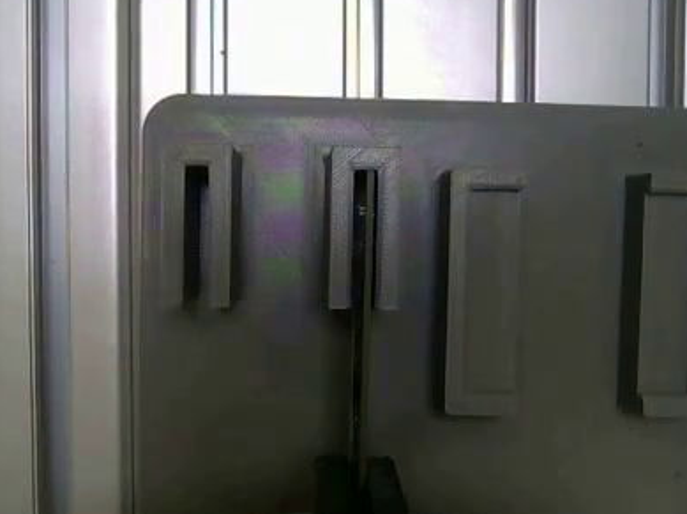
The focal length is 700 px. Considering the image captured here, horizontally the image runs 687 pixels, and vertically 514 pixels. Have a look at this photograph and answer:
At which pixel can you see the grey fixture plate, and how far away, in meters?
[249, 415], 0.170 meters

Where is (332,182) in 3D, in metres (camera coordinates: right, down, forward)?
(-0.002, -0.016, 0.149)

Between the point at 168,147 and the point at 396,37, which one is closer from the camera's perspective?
the point at 168,147

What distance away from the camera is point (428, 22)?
0.179 metres

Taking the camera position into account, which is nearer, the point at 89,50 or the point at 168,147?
the point at 168,147

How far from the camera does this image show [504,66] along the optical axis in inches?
7.18

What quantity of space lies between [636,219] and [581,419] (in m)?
0.051

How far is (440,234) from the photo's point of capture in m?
0.170

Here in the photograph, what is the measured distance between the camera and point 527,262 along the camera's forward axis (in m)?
0.174

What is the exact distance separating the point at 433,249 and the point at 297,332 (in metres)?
0.039

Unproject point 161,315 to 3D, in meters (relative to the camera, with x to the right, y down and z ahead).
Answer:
(-0.045, 0.014, 0.169)

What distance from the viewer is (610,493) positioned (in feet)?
0.585

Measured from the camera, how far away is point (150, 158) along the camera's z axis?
0.544ft

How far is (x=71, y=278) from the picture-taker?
173mm

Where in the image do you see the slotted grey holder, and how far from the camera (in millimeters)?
(361, 234), 152 millimeters

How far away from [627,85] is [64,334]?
0.159 m

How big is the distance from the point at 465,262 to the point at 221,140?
0.214 feet

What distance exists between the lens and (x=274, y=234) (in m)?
0.169
